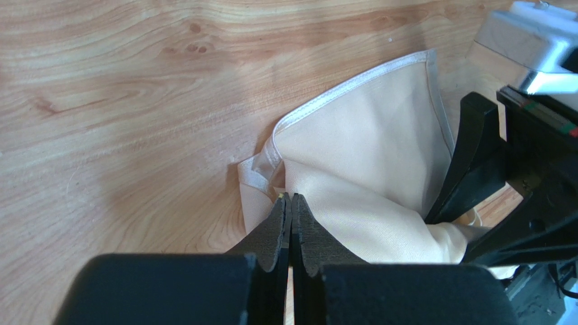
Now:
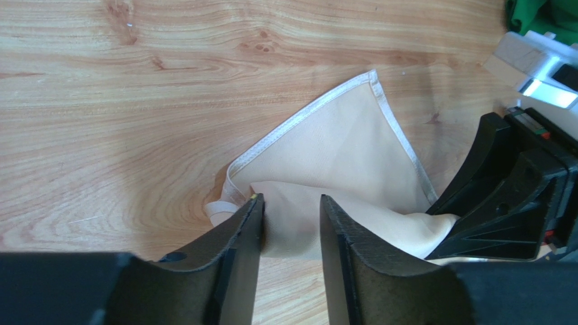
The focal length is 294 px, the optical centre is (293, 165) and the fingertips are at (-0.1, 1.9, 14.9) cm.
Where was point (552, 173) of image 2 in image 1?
out of view
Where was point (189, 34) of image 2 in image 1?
[83, 51]
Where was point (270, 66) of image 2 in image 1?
[212, 72]
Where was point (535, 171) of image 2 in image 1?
[576, 187]
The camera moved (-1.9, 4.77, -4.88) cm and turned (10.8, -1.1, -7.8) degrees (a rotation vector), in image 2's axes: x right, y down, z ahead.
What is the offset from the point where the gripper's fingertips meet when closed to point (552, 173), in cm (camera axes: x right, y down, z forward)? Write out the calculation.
Same point in image 1: out of view, so can't triangulate
Depth ≈ 16.5 cm
Right of the camera ≈ 14.8 cm
Down from the camera ≈ 0.5 cm
Offset = (right, down, depth) − fingertips = (14.8, 0.5, 16.5) − (-0.1, 1.9, 14.9) = (14.9, -1.4, 1.6) cm
Between the fingers? no
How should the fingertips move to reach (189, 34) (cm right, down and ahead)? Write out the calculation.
Same point in image 1: (83, 51)
Lens distortion: small
With the camera's turn undone = (83, 51) rotated by (-10.8, 1.1, 7.8) degrees = (116, 87)
Shift in x = 116 − 189 = -73 px
Pixels from centre = 116 − 293 = -177 px
Depth = (focal length × move right − pixels from centre × move ahead) / shift = (294 × (-1.9) − (-177) × (-4.88)) / (-73) = (-558.6 − 863.76) / (-73) = -1422.36 / (-73) = 19.5 cm
Right of the camera = (x − centre x) × depth / focal length = (189 − 293) × 19.5 / 294 = -6.9 cm
Down from the camera = (y − centre y) × depth / focal length = (34 − 165) × 19.5 / 294 = -8.7 cm
Offset = (right, down, depth) − fingertips = (-6.9, -8.7, 19.5) − (-0.1, 1.9, 14.9) = (-6.8, -10.6, 4.6) cm
Between the fingers? no
